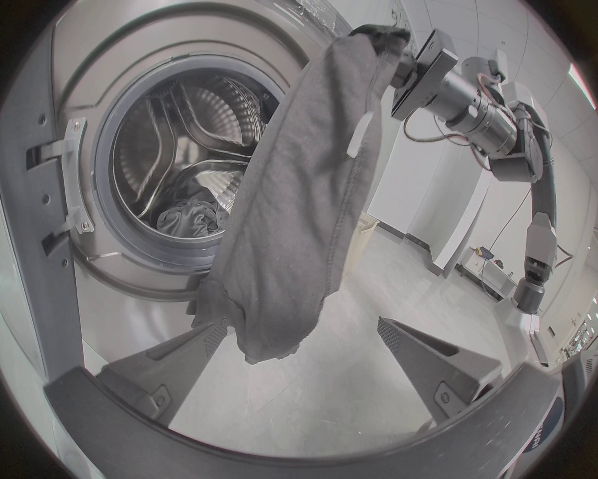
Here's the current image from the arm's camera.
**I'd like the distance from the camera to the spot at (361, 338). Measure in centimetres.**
56 cm, roughly.

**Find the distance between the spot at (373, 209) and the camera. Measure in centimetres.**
Estimated at 235 cm.

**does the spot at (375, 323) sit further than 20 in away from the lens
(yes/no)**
Yes

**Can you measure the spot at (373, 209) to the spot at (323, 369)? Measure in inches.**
The distance is about 93 in.

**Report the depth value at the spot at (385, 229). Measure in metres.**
Looks like 2.32 m.

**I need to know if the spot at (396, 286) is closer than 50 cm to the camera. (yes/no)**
No

